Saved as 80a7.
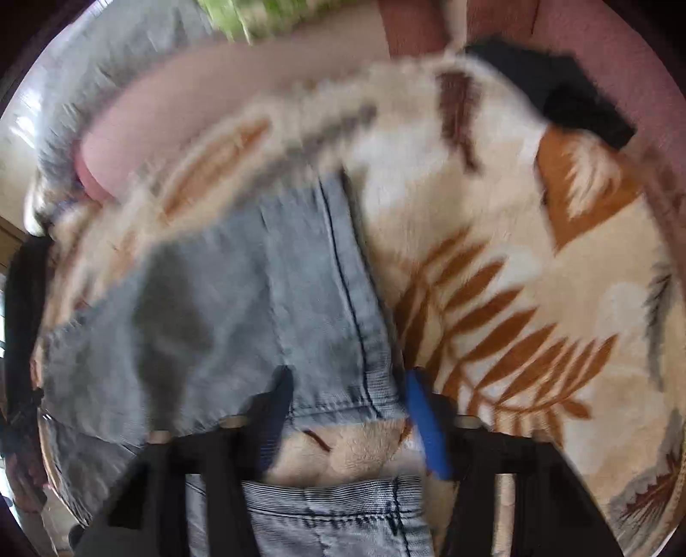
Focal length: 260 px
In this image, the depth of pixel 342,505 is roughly 4.2 inches.
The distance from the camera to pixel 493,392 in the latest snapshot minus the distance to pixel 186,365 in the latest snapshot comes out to -1.6 inches.
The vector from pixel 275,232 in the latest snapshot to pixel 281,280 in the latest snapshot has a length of 1.5 inches.
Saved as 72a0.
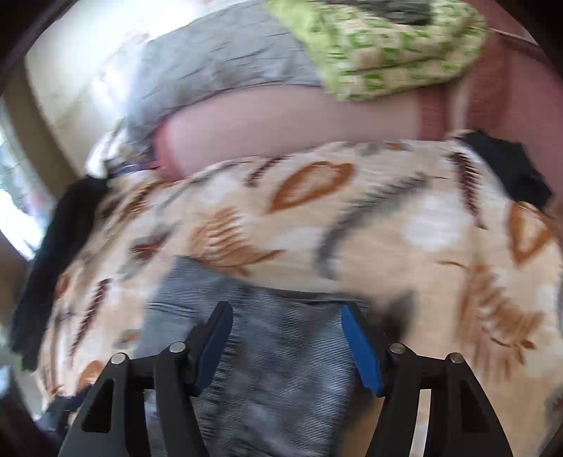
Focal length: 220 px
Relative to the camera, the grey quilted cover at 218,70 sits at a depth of 13.2 inches.
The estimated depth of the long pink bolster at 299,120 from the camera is 16.0 inches.
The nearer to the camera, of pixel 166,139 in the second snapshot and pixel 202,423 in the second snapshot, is pixel 202,423 in the second snapshot.
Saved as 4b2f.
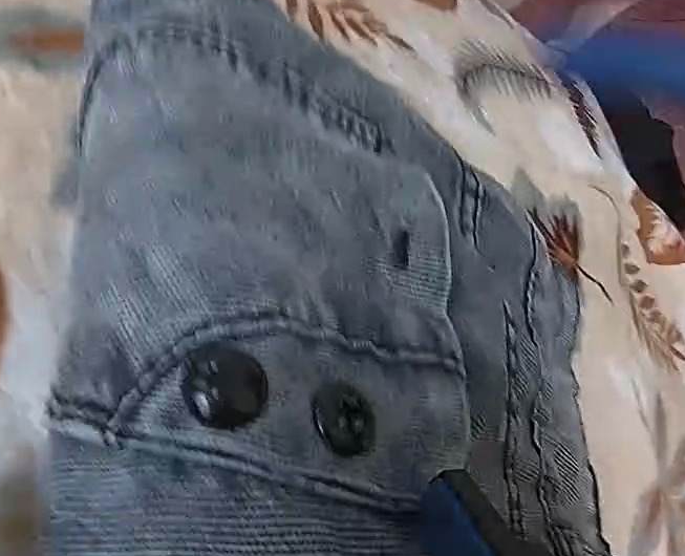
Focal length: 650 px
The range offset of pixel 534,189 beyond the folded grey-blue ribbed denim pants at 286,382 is 12.7 inches.
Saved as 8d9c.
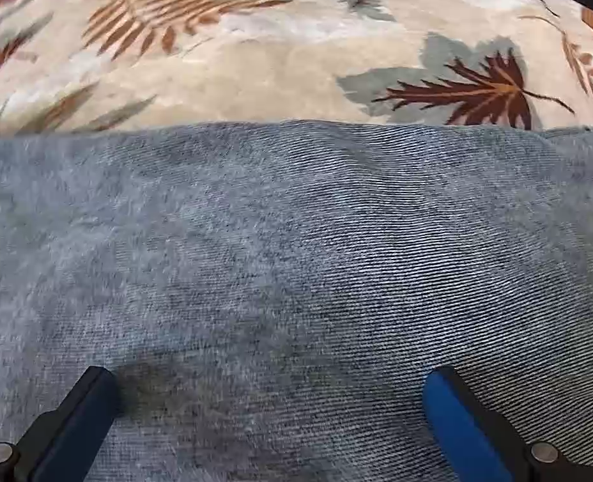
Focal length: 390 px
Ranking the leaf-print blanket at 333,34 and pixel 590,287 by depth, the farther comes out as the leaf-print blanket at 333,34.
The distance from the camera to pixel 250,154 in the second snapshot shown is 18.7 inches.
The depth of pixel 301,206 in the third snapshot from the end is 12.2 inches.
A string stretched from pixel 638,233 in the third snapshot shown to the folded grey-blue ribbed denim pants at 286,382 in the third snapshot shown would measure 22.7 inches.
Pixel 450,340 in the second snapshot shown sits 5.6 inches from the camera.
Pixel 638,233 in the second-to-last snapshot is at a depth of 23.4 inches.
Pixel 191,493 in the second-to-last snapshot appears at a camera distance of 3.7 inches.
